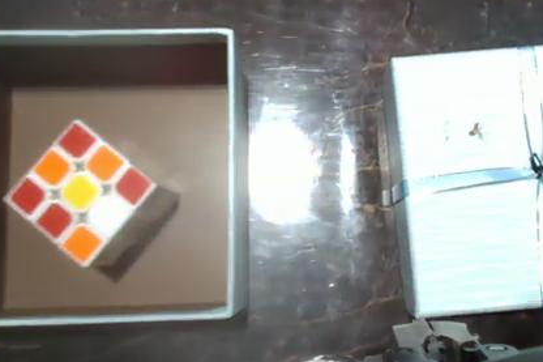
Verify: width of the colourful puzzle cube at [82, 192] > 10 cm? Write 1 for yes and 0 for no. 0
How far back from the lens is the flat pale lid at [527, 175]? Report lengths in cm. 33.8 cm.
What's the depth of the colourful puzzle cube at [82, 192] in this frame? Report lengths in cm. 30.3 cm.
